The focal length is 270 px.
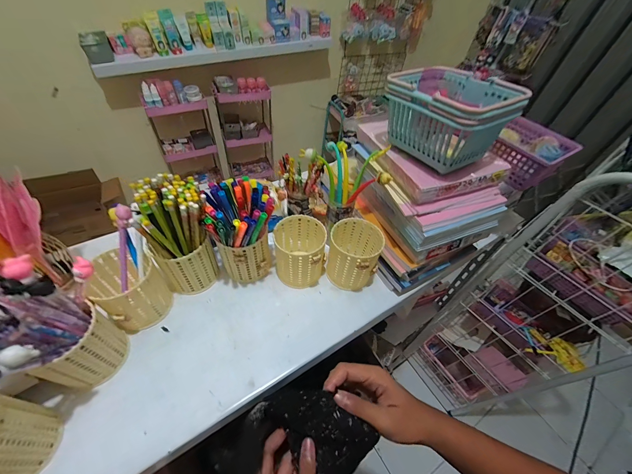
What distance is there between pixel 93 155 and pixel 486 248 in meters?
2.489

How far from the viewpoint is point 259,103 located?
1.656 metres

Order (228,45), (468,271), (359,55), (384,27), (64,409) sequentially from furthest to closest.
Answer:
(359,55), (384,27), (228,45), (468,271), (64,409)

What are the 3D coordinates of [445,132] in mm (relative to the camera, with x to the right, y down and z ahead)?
(169, -136, 349)

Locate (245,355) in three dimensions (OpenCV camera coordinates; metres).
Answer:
(-0.103, 0.175, 0.393)

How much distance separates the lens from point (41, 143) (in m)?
1.790

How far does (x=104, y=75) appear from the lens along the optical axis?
122.9 centimetres

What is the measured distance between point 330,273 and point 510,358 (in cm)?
96.7

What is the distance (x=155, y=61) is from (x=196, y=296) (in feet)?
4.432

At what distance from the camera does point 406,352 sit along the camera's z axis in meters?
1.462

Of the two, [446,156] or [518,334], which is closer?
[446,156]

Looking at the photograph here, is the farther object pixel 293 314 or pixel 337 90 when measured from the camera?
pixel 337 90

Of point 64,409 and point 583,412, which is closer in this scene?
point 64,409

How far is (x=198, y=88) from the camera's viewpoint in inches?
54.55

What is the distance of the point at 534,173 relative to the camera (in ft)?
1.458

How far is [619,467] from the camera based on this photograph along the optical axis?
124.6cm

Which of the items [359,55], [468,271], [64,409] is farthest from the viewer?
[359,55]

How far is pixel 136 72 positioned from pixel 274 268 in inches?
54.24

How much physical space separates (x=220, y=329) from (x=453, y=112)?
437 mm

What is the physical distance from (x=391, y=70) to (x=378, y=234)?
1.845 metres

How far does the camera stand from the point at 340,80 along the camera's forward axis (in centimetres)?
177.5

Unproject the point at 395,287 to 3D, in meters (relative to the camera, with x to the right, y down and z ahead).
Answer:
(0.138, 0.088, 0.467)

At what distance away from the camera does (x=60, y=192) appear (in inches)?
55.90
